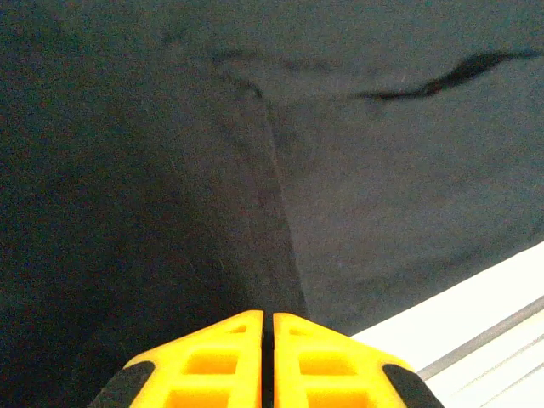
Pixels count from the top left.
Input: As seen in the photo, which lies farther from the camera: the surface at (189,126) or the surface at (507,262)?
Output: The surface at (507,262)
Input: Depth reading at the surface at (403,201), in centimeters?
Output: 18cm
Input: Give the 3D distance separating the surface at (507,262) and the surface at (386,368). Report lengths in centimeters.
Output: 22cm
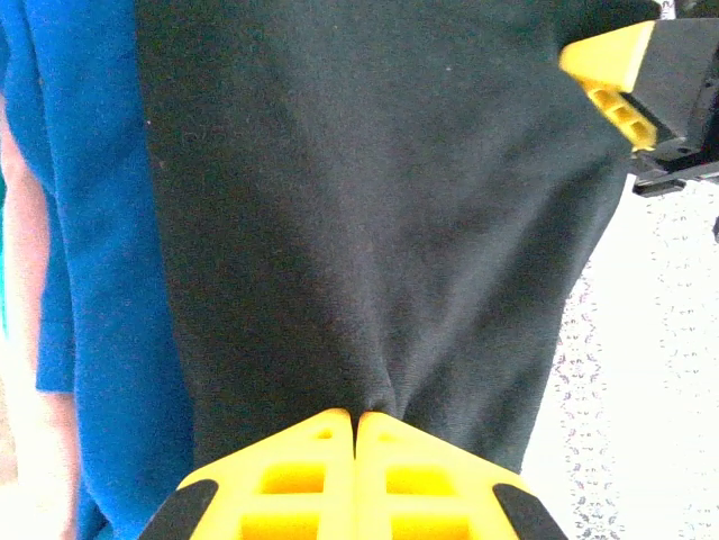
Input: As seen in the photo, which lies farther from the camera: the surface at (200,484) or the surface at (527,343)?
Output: The surface at (527,343)
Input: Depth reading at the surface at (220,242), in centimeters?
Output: 14cm
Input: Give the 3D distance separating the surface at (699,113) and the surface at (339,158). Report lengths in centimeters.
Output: 18cm
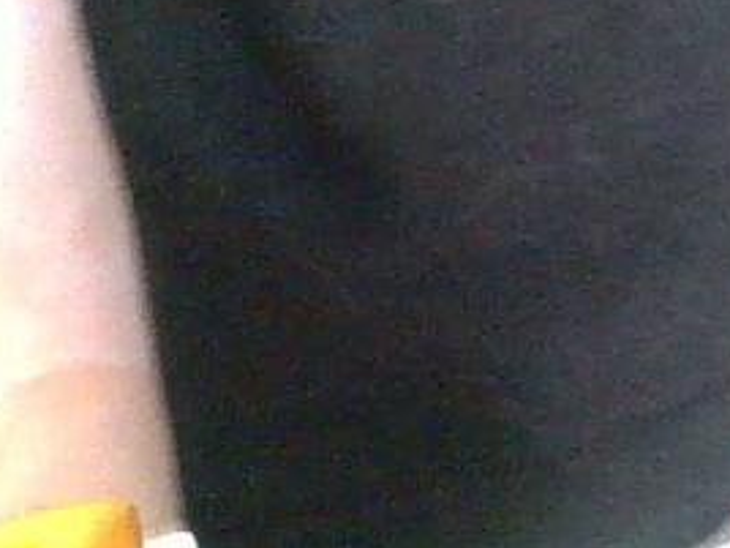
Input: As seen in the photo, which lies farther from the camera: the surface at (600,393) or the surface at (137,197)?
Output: The surface at (600,393)
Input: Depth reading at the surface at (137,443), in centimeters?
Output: 11cm
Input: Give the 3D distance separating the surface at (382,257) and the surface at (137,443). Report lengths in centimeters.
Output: 3cm
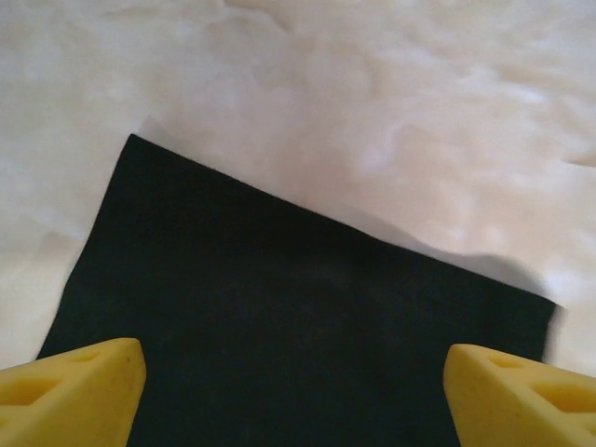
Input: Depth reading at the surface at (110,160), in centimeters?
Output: 14cm
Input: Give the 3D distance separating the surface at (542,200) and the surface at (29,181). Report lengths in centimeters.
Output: 20cm
